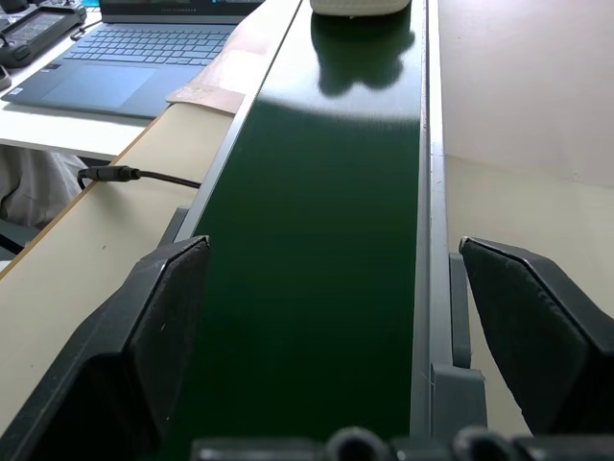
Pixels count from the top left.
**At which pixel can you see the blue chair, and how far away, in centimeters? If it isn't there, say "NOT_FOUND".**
NOT_FOUND

**Find the real distance, not the image one, between the point at (436, 281) and the dark green conveyor belt seen at (326, 192). Answer in centimeters. Number only. If it isn't there, say "NOT_FOUND".**
6.0

